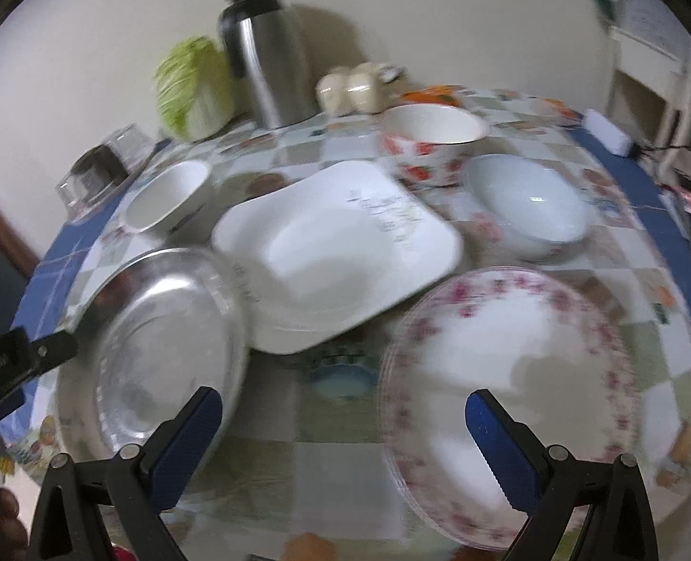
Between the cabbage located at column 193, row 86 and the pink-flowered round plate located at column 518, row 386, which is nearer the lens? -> Closer: the pink-flowered round plate
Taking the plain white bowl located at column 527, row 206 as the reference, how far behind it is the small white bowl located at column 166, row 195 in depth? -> Looks like 7.5 cm.
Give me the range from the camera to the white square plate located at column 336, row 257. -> The depth is 23.9 cm.
